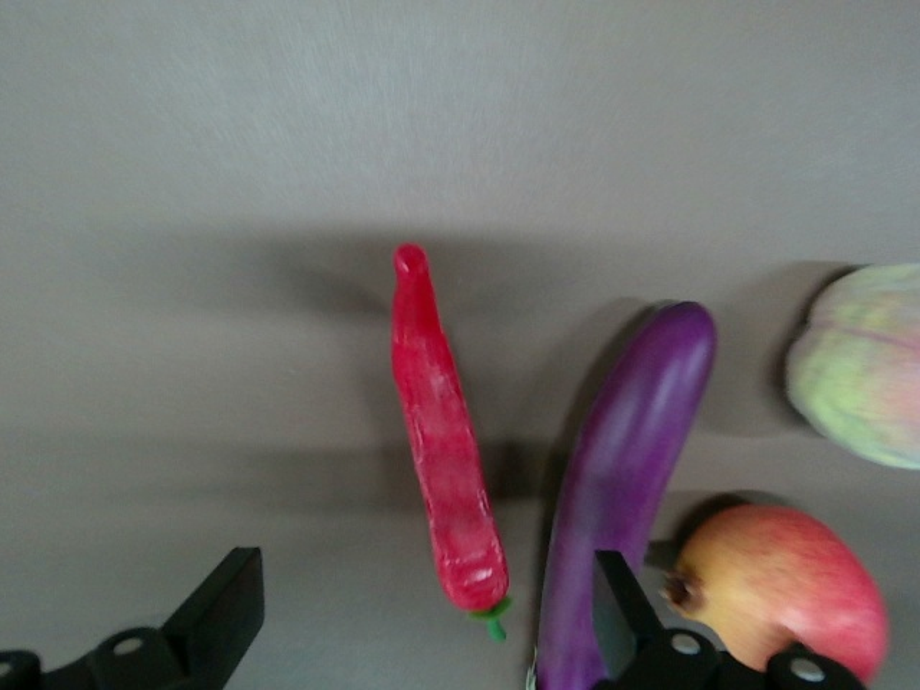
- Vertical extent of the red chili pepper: 2.5 cm
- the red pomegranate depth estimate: 22.1 cm
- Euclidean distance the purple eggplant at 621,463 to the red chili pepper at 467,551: 7.3 cm
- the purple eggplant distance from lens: 20.9 cm
